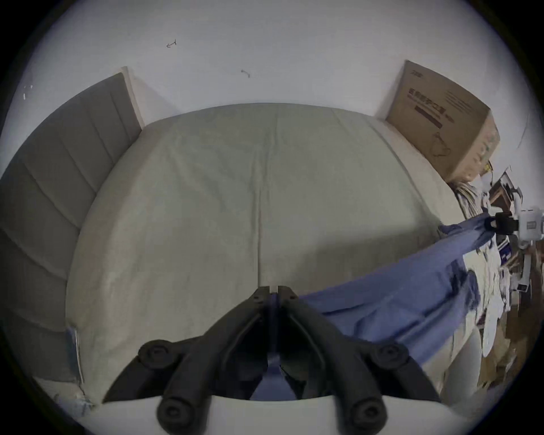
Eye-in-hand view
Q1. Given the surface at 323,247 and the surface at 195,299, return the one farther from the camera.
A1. the surface at 323,247

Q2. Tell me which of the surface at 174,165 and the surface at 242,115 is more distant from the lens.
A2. the surface at 242,115

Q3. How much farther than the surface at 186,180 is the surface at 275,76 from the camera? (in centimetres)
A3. 22.7 centimetres

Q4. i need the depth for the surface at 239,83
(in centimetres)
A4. 58.3 centimetres

